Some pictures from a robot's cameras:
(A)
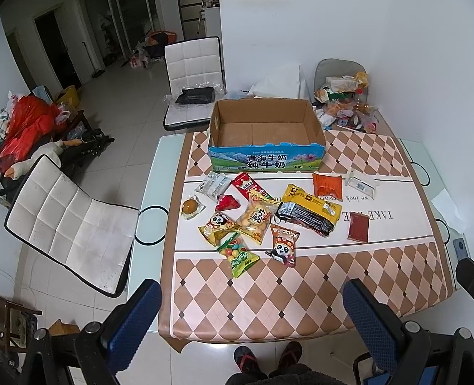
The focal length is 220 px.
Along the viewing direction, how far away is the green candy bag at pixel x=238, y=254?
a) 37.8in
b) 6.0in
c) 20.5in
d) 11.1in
c)
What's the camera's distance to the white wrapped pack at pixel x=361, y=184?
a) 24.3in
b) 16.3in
a)
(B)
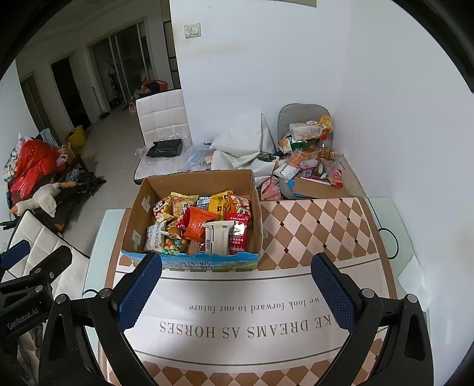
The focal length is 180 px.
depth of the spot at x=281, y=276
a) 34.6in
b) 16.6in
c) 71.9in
b)
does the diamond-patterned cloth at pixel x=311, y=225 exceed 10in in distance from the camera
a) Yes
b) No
a)
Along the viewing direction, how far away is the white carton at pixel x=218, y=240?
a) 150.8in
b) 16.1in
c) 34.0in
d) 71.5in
b)
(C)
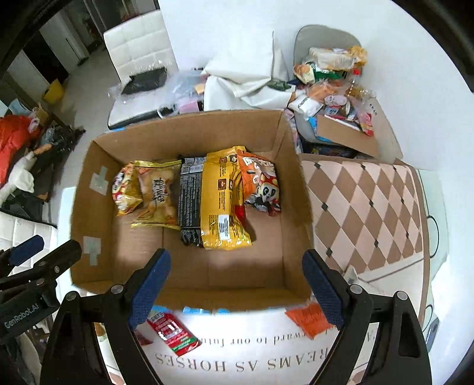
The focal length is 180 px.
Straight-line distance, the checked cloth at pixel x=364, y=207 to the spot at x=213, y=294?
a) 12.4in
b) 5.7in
a)
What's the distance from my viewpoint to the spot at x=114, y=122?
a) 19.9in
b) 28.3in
b)
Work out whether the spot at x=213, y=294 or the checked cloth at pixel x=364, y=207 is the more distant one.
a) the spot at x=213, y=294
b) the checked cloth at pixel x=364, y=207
b)
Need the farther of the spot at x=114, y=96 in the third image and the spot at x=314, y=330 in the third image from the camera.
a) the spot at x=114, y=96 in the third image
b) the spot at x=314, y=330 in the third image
a)
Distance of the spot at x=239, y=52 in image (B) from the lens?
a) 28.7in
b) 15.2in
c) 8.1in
a)
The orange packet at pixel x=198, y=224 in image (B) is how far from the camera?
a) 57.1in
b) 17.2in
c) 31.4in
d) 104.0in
b)
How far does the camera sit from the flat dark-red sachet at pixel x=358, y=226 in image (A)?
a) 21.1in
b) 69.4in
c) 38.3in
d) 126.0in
a)
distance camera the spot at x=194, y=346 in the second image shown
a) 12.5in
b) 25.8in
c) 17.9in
a)
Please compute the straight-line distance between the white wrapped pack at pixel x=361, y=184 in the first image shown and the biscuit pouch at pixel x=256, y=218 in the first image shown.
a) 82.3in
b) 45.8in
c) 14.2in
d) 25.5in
c)
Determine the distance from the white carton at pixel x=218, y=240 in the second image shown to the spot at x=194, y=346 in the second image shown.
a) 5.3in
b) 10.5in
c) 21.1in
b)
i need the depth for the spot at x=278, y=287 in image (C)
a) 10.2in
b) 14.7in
a)
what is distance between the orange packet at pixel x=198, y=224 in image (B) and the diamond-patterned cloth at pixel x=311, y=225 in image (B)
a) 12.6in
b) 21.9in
a)
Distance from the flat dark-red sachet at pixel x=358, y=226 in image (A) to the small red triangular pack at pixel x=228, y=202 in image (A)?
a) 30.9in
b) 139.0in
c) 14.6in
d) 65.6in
c)
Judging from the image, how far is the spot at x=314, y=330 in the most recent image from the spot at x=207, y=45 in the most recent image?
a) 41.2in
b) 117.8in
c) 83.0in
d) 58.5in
a)
